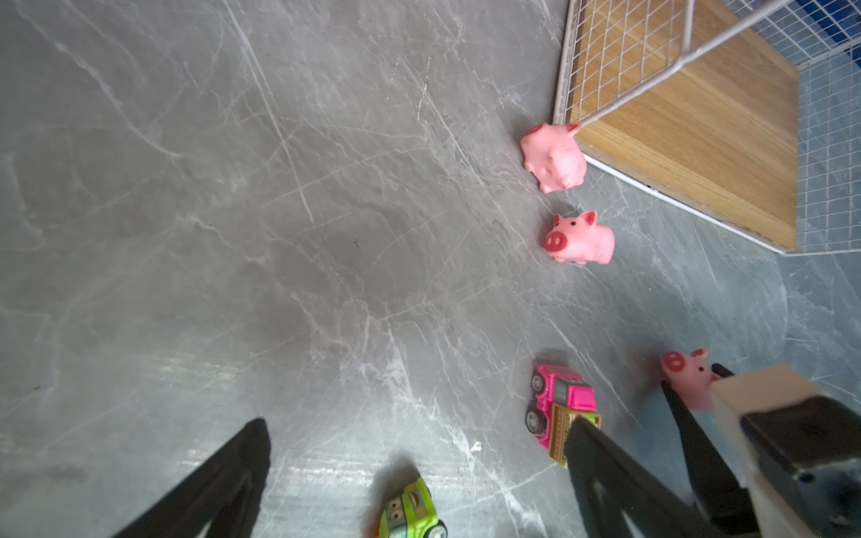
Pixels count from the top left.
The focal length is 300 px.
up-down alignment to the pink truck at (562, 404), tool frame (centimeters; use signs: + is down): 6.3
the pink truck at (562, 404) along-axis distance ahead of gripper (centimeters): 6.3
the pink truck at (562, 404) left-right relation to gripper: right
